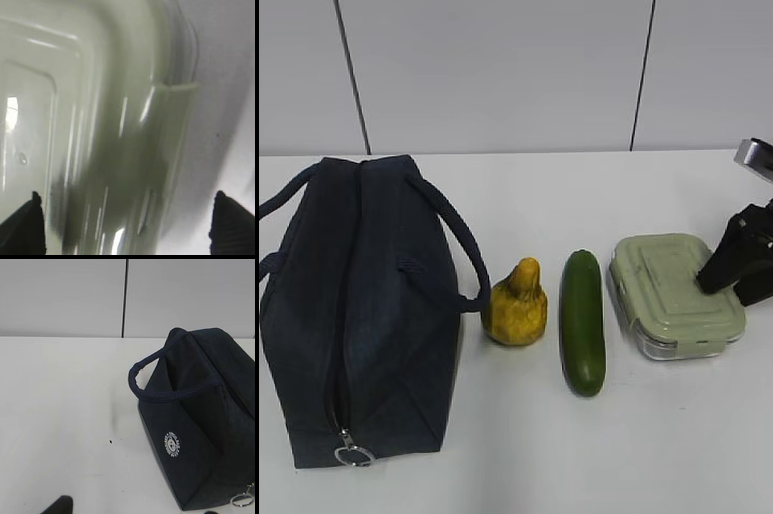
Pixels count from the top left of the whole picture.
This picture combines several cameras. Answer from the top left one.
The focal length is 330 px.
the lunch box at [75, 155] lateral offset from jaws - left: 1.8 cm
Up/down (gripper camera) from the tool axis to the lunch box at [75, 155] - up
